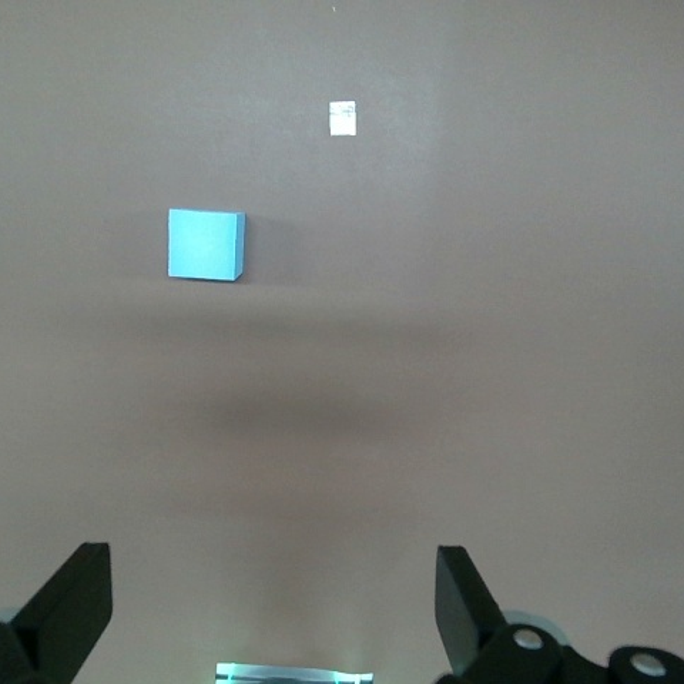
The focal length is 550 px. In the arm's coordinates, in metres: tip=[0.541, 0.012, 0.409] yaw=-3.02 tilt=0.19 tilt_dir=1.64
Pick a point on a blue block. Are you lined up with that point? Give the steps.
Blue block: at (203, 238)
Going straight down, the gripper lands at: (303, 294)
Offset right in the image ≈ -0.088 m
Offset up in the image ≈ 0.064 m
Image right, in the arm's axes = (cos(yaw), sin(yaw)) = (cos(-3.02), sin(-3.02)) = (-0.993, -0.121)
Image up, in the arm's axes = (-sin(yaw), cos(yaw)) = (0.121, -0.993)
Move = offset right × image right + offset up × image up = -0.088 × (-0.993, -0.121) + 0.064 × (0.121, -0.993) = (0.095, -0.053) m
Goal = tip + move = (0.541, 0.012) + (0.095, -0.053) = (0.636, -0.041) m
Distance to move = √(0.095² + (-0.053)²) = 0.109 m
Lined up (within 0.02 m)? 0.109 ≥ 0.02, so no
